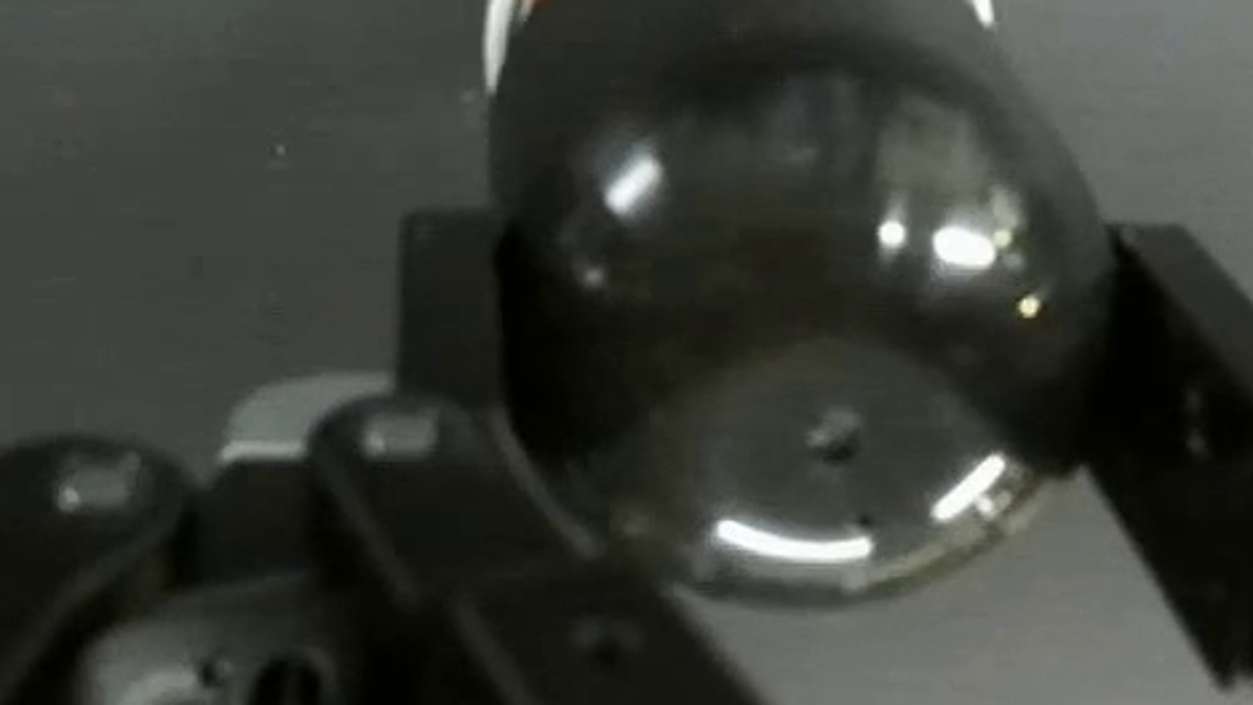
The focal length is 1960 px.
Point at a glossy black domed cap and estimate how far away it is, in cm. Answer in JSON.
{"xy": [800, 241], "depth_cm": 14.7}
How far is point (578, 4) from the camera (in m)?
0.176
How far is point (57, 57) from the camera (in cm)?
35.5
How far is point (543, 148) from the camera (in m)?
0.161
